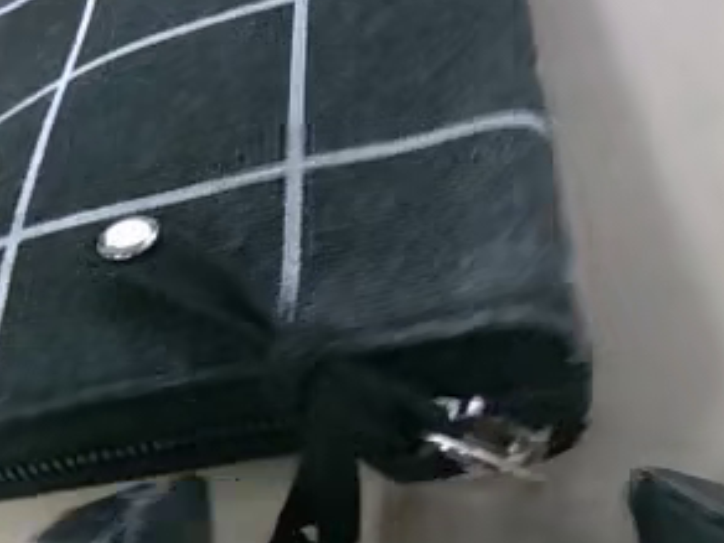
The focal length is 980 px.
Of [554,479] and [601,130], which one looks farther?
[601,130]

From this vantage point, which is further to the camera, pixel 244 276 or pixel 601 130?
pixel 601 130

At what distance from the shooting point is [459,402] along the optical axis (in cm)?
10.1

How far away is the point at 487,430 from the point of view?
101mm

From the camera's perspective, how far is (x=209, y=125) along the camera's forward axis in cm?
14.0

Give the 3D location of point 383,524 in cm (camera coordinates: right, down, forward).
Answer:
(0.3, 3.0, 11.5)

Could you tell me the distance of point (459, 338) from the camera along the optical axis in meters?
0.098

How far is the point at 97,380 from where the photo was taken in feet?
0.377

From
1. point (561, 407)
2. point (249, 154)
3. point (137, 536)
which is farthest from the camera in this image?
point (249, 154)

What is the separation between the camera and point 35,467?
12.1cm

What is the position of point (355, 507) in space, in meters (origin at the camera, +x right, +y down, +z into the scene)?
(-0.001, 0.025, 0.102)

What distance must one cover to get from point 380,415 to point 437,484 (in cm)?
2.0

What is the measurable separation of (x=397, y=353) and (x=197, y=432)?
27 mm

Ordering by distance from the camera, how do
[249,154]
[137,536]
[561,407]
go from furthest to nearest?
1. [249,154]
2. [561,407]
3. [137,536]

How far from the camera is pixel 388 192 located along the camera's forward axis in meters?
0.117

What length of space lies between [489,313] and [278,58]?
0.062 m

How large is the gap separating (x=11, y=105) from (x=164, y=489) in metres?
0.108

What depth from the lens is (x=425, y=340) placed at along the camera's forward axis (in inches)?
3.90

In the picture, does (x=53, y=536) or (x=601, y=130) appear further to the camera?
(x=601, y=130)

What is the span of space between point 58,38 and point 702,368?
0.123 m

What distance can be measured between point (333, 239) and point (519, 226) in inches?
0.84

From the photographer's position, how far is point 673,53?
0.494 feet

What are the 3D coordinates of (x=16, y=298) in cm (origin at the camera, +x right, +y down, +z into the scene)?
(-4.8, 0.4, 13.4)
